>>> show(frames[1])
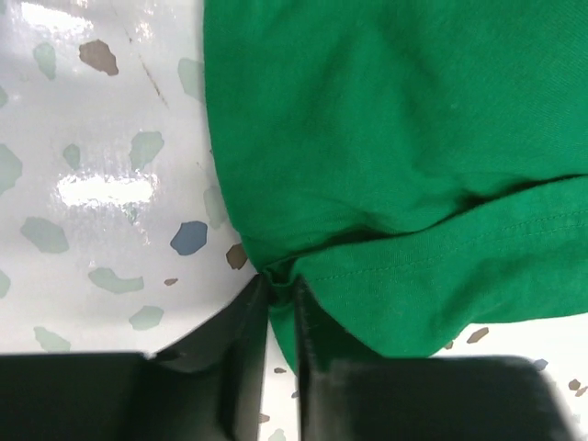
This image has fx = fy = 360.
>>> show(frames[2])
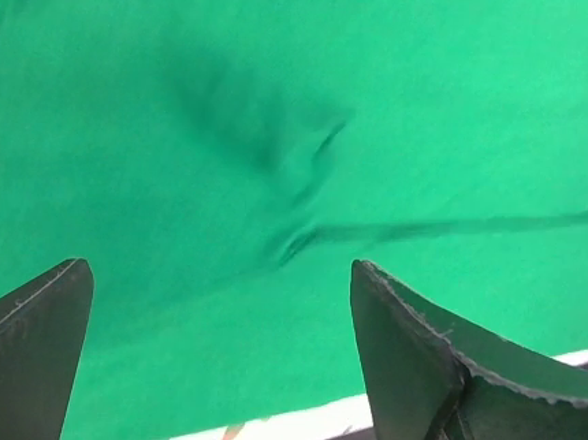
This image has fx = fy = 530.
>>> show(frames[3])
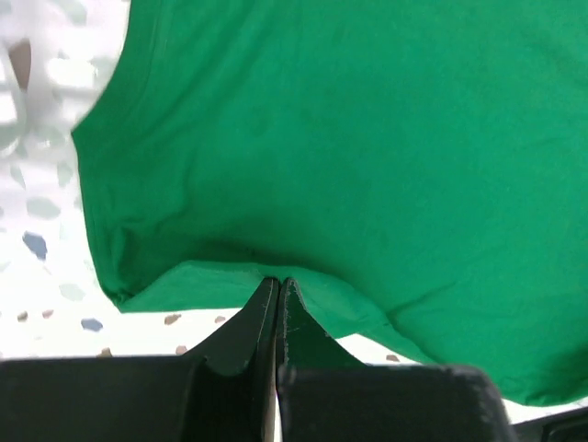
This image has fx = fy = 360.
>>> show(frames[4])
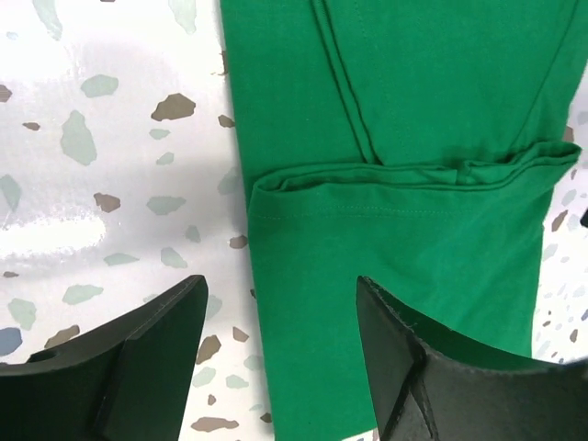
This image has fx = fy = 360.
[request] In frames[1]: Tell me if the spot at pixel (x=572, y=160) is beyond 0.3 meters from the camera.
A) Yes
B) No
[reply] B)
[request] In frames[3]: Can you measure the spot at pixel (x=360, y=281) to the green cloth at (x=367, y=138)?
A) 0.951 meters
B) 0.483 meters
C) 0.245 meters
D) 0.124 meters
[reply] D)
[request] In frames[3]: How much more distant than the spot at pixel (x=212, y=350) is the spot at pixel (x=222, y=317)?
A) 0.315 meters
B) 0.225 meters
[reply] B)
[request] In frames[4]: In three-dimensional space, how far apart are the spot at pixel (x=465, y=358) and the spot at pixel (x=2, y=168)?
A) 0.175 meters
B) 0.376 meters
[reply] A)
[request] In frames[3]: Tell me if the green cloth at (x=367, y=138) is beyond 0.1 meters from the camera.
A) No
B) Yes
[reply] B)
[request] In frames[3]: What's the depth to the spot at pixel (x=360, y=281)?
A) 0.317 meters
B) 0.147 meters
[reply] A)
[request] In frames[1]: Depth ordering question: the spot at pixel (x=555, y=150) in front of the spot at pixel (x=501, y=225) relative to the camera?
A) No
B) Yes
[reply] B)
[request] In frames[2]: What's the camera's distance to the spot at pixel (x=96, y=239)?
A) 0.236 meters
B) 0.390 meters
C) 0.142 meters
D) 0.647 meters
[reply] A)
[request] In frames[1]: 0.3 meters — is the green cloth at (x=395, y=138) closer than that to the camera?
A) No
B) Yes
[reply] B)
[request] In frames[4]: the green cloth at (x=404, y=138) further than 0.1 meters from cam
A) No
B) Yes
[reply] B)
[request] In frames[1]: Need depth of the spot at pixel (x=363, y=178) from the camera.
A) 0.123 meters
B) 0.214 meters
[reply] A)
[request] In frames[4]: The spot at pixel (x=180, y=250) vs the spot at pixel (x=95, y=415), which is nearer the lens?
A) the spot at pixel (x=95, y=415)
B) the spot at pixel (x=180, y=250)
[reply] A)
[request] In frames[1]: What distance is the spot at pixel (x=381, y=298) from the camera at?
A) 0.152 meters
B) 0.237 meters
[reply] A)
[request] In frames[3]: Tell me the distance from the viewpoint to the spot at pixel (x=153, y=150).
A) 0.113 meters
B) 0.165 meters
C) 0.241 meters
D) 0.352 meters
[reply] C)
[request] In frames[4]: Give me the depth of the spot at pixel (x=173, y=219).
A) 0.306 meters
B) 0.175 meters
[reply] B)
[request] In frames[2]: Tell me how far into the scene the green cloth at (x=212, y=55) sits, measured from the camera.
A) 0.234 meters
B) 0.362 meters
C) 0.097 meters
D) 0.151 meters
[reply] A)
